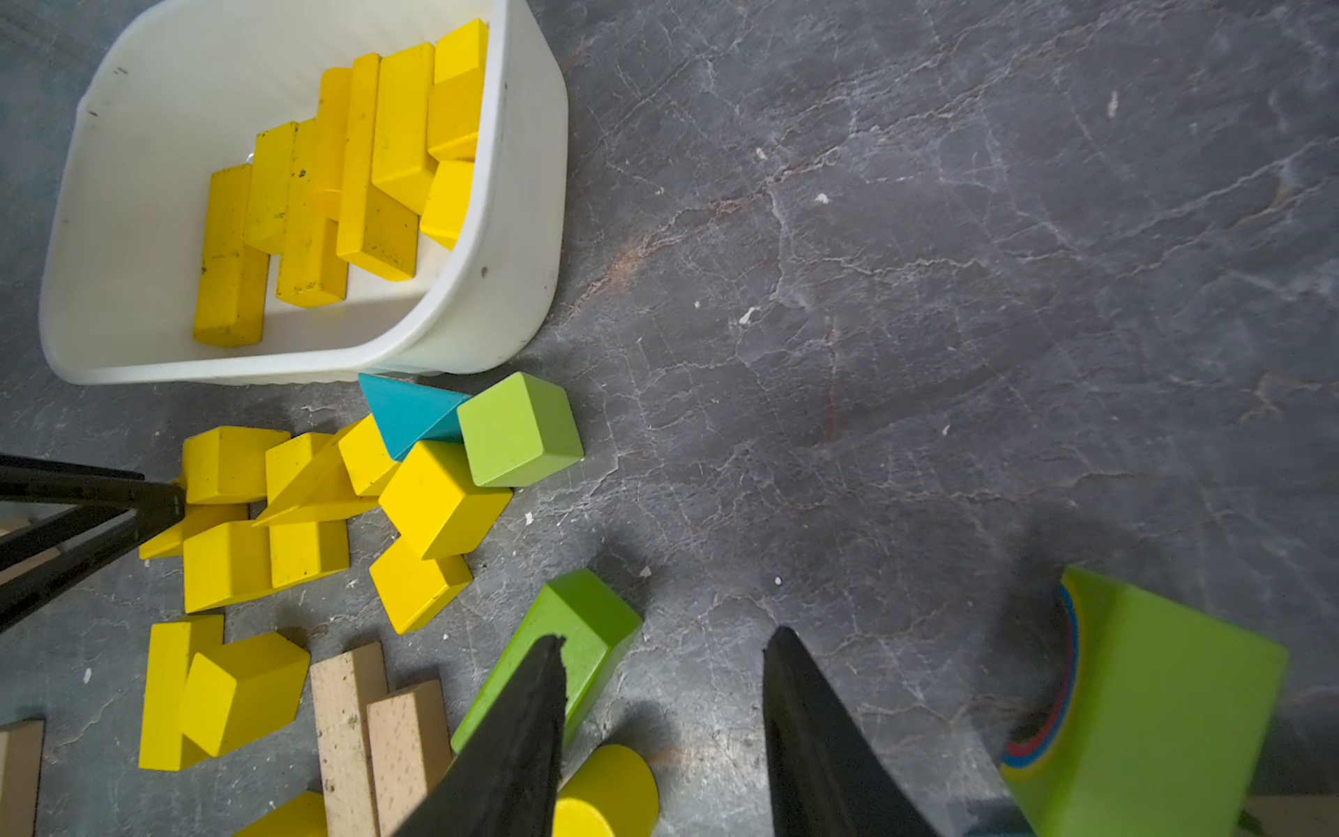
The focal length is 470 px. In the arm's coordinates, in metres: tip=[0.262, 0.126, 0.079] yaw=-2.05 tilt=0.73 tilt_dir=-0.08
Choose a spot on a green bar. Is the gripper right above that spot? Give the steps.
Green bar: at (579, 630)
Where the gripper would land: (728, 606)
Gap right in the image ≈ -0.042 m
Gap up in the image ≈ -0.005 m
Image right, in the arm's axes = (cos(yaw), sin(yaw)) = (cos(-2.05), sin(-2.05)) = (-0.461, -0.887)
Image up, in the arm's axes = (-sin(yaw), cos(yaw)) = (0.887, -0.461)
Move = gap right × image right + gap up × image up = -0.042 × (-0.461, -0.887) + (-0.005) × (0.887, -0.461) = (0.015, 0.040) m
Goal = tip + move = (0.262, 0.126) + (0.015, 0.040) = (0.277, 0.166) m
Length of the move = √(0.015² + 0.040²) = 0.043 m
Lined up (within 0.02 m)? 0.043 ≥ 0.02, so no
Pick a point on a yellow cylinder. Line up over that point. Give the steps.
Yellow cylinder: at (608, 789)
Where the gripper would land: (728, 606)
Gap right in the image ≈ -0.035 m
Gap up in the image ≈ -0.048 m
Image right, in the arm's axes = (cos(yaw), sin(yaw)) = (cos(-2.05), sin(-2.05)) = (-0.461, -0.887)
Image up, in the arm's axes = (-sin(yaw), cos(yaw)) = (0.887, -0.461)
Move = gap right × image right + gap up × image up = -0.035 × (-0.461, -0.887) + (-0.048) × (0.887, -0.461) = (-0.026, 0.053) m
Goal = tip + move = (0.262, 0.126) + (-0.026, 0.053) = (0.236, 0.179) m
Length of the move = √((-0.026)² + 0.053²) = 0.059 m
Lined up to begin with (within 0.02 m)? 0.059 ≥ 0.02, so no
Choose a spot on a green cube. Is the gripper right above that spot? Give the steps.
Green cube: at (519, 427)
Where the gripper would land: (728, 606)
Gap right in the image ≈ -0.065 m
Gap up in the image ≈ 0.055 m
Image right, in the arm's axes = (cos(yaw), sin(yaw)) = (cos(-2.05), sin(-2.05)) = (-0.461, -0.887)
Image up, in the arm's axes = (-sin(yaw), cos(yaw)) = (0.887, -0.461)
Move = gap right × image right + gap up × image up = -0.065 × (-0.461, -0.887) + 0.055 × (0.887, -0.461) = (0.079, 0.032) m
Goal = tip + move = (0.262, 0.126) + (0.079, 0.032) = (0.341, 0.158) m
Length of the move = √(0.079² + 0.032²) = 0.085 m
Lined up (within 0.02 m)? 0.085 ≥ 0.02, so no
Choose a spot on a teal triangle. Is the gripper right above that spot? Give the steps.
Teal triangle: at (405, 421)
Where the gripper would land: (728, 606)
Gap right in the image ≈ -0.117 m
Gap up in the image ≈ 0.060 m
Image right, in the arm's axes = (cos(yaw), sin(yaw)) = (cos(-2.05), sin(-2.05)) = (-0.461, -0.887)
Image up, in the arm's axes = (-sin(yaw), cos(yaw)) = (0.887, -0.461)
Move = gap right × image right + gap up × image up = -0.117 × (-0.461, -0.887) + 0.060 × (0.887, -0.461) = (0.107, 0.076) m
Goal = tip + move = (0.262, 0.126) + (0.107, 0.076) = (0.369, 0.202) m
Length of the move = √(0.107² + 0.076²) = 0.131 m
Lined up (within 0.02 m)? 0.131 ≥ 0.02, so no
